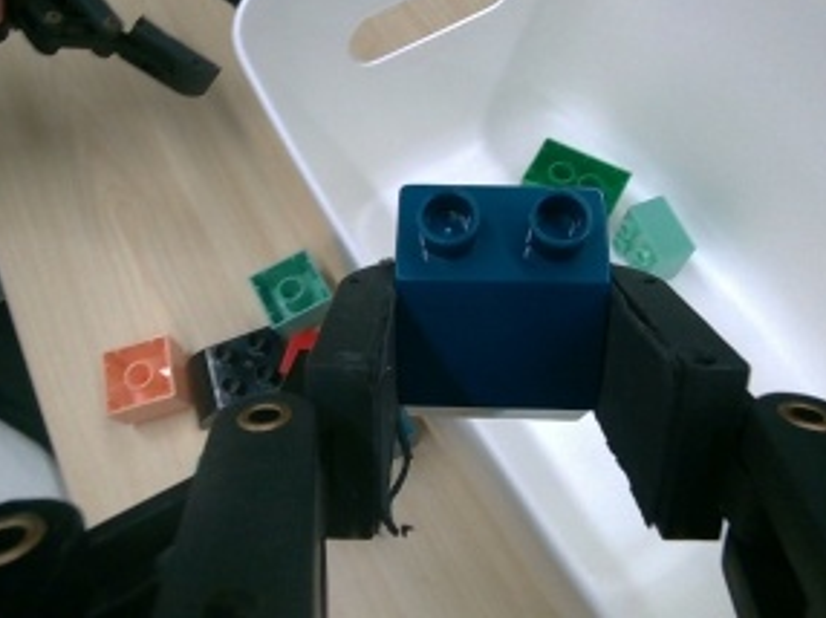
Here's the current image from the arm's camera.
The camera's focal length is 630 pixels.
(1) The pale mint brick at 654,238: which way does the dark blue brick at 503,304 have to move to get there, right or left?
Solution: right
(2) In the picture, would the pale mint brick at 654,238 be moved right or left to get to the orange brick at 142,373?
Solution: left
(3) Robot gripper fingers open to 0.74 inches: is the dark blue brick at 503,304 narrow enough to fit between them? Return a boolean.
Solution: false
